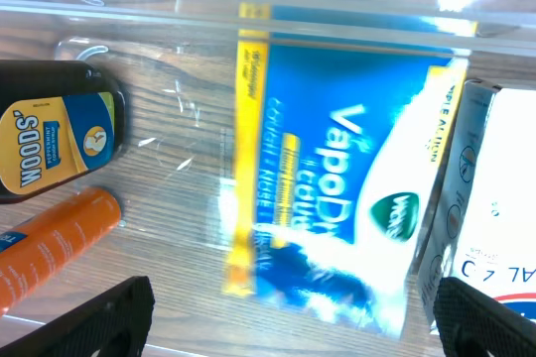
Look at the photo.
Does the direction the gripper faces take it within 50 mm of the container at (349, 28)? Format: JSON
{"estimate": false}
How far away along the pointing direction is the container from the gripper fingertips in millimeters? A rough figure will do. Format: JSON
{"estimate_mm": 85}
Report fingertip-to-orange bottle range. In millimeters, please. A rough figure will do. Format: JSON
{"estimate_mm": 116}
